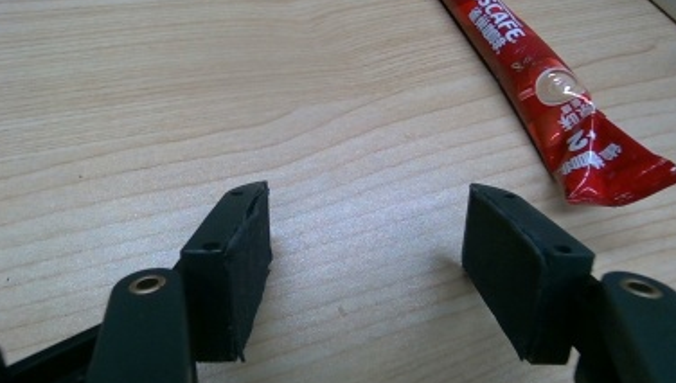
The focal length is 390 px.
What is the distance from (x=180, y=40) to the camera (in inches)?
6.05

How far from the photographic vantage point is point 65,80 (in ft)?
0.459

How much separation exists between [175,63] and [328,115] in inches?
2.48

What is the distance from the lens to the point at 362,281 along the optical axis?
110 mm

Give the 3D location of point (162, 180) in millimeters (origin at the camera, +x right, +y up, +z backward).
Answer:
(-55, 3, -122)

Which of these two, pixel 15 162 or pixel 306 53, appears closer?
pixel 15 162

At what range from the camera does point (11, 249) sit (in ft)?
0.355

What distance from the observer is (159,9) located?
0.162m

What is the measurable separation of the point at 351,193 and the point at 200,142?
0.175ft

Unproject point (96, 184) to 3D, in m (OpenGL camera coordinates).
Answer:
(-0.076, 0.002, -0.120)

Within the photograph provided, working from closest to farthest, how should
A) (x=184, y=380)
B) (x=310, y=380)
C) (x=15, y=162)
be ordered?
1. (x=184, y=380)
2. (x=310, y=380)
3. (x=15, y=162)

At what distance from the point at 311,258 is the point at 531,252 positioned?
0.061 metres

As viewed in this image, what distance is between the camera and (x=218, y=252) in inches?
2.58

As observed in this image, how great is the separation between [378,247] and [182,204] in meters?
0.061

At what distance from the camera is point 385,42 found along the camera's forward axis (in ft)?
0.526

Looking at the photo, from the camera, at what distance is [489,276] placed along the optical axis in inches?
3.34

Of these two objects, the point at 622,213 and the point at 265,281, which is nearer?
the point at 265,281

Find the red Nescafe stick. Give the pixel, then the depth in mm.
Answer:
(543, 90), 133 mm
